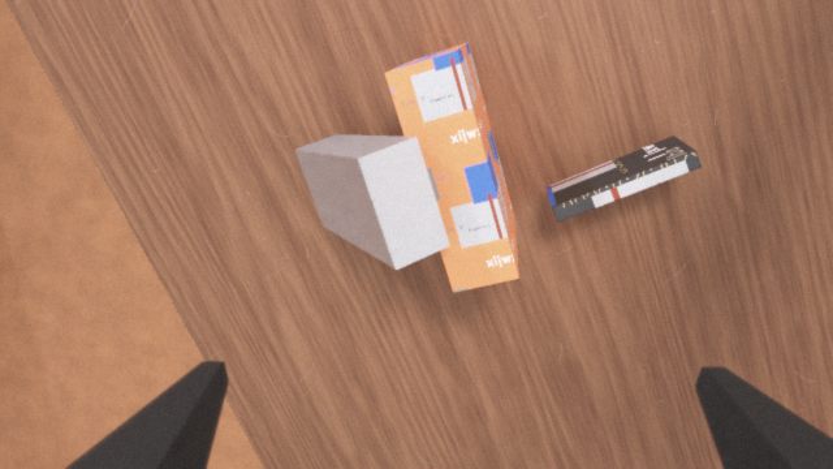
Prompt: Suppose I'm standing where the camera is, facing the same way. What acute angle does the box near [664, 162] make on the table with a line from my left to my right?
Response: 26°

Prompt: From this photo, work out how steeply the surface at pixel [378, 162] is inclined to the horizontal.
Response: 32°

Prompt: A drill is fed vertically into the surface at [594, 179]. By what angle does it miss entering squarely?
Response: 90°

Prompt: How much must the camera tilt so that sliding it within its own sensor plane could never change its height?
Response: 22°

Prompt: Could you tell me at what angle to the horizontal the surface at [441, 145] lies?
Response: 0°

